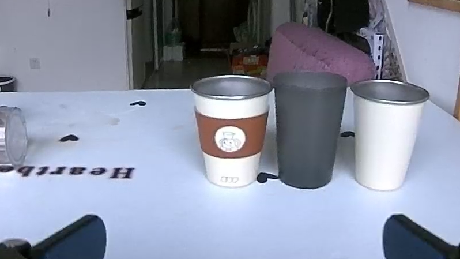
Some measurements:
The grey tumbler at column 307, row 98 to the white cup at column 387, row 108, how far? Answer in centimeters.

approximately 8 centimeters

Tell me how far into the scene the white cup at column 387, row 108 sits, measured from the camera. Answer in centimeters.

approximately 39 centimeters

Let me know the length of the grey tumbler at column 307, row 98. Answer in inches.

approximately 5 inches

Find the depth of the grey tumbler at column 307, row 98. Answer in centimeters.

approximately 40 centimeters

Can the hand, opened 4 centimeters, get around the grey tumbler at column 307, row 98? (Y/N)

N

